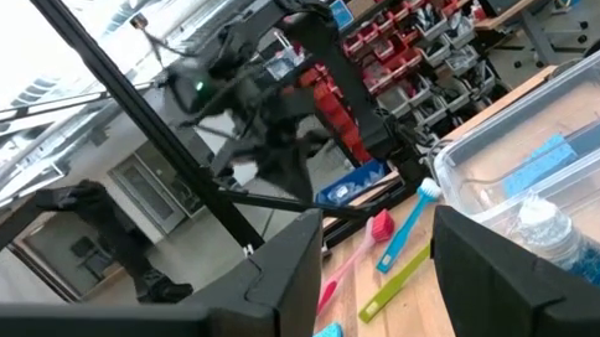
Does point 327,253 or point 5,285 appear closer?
point 327,253

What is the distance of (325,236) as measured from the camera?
2.812 ft

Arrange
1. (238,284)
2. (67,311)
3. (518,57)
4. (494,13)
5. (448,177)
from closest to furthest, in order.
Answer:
(67,311) < (238,284) < (448,177) < (494,13) < (518,57)

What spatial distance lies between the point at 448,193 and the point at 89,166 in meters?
5.65

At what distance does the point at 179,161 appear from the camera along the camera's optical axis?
810 mm

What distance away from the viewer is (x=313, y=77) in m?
2.73

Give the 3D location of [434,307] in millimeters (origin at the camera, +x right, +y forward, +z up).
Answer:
(166, 486, -172)

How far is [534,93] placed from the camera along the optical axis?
428 mm

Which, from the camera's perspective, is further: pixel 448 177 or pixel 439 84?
pixel 439 84

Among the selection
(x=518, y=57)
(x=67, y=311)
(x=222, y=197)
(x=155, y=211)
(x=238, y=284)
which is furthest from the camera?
(x=155, y=211)

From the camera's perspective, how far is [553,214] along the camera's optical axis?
0.22 meters

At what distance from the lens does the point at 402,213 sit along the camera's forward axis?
0.75 m

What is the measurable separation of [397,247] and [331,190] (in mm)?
2222

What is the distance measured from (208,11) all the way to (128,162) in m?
2.17

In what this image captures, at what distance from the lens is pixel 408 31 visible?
2246 millimetres

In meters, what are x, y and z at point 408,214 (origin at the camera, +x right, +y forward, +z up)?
(0.202, 0.733, -0.086)

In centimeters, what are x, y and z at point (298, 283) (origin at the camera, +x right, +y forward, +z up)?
(0.0, 7.3, -2.1)

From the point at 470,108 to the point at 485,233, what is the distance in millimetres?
2473

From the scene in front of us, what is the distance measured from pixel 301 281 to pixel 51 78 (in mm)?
5303

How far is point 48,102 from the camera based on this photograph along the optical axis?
15.079ft

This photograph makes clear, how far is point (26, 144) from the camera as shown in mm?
5003

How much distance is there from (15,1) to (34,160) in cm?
215.9
